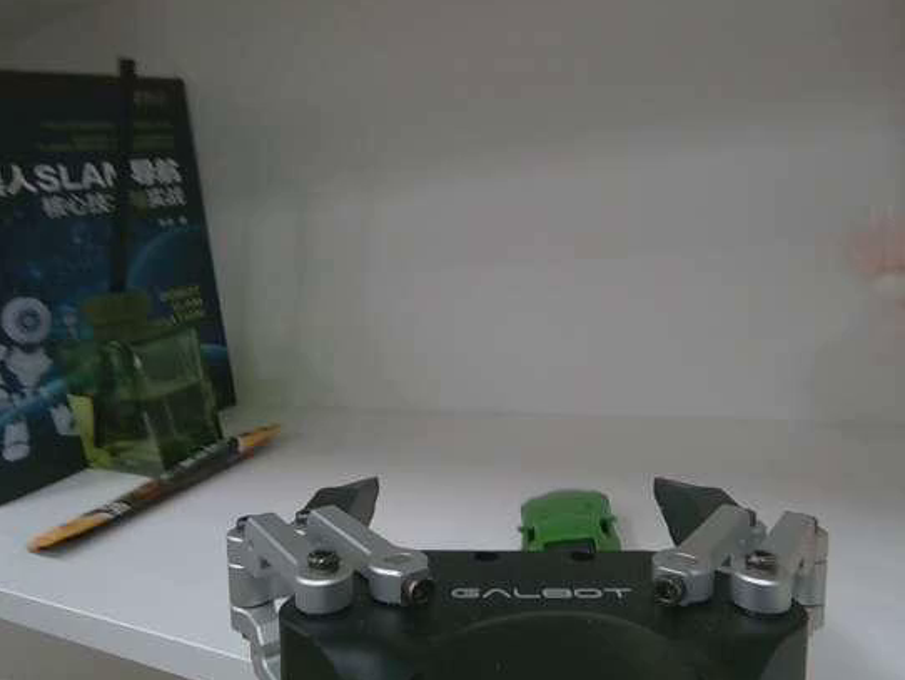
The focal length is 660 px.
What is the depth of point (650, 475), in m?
0.324
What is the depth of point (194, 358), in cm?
41.7
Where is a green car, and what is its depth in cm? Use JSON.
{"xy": [565, 520], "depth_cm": 24.8}
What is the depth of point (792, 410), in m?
0.356
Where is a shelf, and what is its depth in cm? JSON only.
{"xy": [895, 607], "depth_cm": 21.5}
